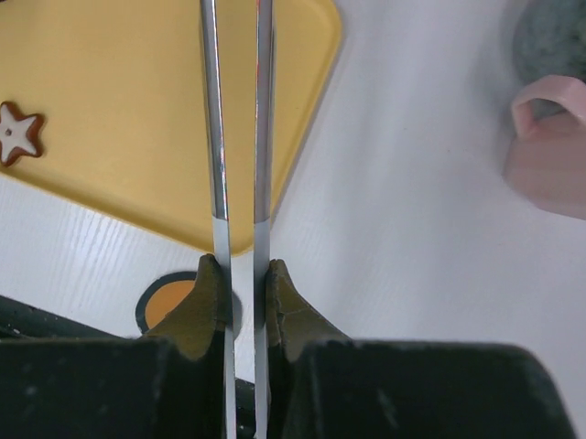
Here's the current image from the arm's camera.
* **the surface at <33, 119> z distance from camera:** 292mm.
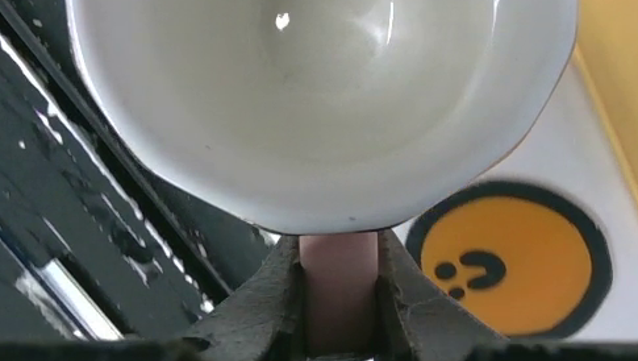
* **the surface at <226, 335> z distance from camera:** 79mm.
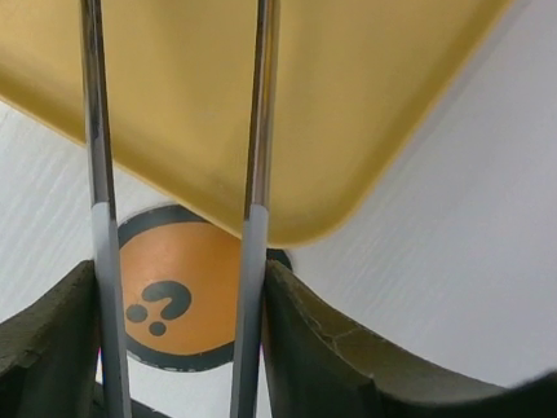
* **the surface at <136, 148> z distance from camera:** 221mm.
